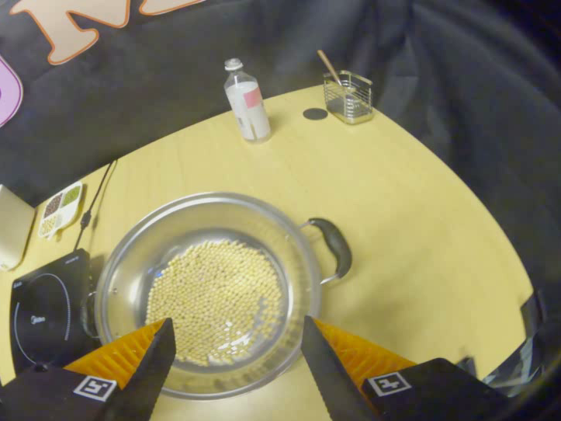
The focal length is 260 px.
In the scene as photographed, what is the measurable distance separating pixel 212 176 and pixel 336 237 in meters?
0.27

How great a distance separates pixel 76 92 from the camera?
34.8 cm

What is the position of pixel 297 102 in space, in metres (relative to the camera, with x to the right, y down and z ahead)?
(0.055, -0.317, 0.595)

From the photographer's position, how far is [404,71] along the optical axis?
2.215ft

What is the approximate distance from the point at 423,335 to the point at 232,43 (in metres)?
0.70

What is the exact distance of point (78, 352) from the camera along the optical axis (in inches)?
8.00

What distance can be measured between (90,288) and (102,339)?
0.390 ft

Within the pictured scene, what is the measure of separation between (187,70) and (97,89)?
0.694ft

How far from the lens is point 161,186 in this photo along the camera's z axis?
18.28 inches

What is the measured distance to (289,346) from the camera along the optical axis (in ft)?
0.76

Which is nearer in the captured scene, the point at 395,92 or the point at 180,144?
the point at 180,144

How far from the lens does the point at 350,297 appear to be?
0.29 meters

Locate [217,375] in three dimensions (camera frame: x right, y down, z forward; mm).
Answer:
(-65, 222, 226)

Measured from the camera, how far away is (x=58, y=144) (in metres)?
0.41

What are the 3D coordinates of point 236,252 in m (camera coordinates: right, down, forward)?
(-0.062, 0.068, 0.345)

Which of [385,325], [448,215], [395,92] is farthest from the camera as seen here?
[395,92]

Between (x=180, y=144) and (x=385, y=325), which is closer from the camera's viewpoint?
(x=385, y=325)

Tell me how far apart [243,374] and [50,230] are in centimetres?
58.3

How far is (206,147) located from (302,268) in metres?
0.39

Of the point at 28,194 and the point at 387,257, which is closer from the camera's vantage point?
the point at 387,257

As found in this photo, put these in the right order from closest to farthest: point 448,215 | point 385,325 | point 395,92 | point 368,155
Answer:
point 385,325 < point 448,215 < point 368,155 < point 395,92

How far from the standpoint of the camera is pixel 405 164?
1.397 feet

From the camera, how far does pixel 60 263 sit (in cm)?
30.1
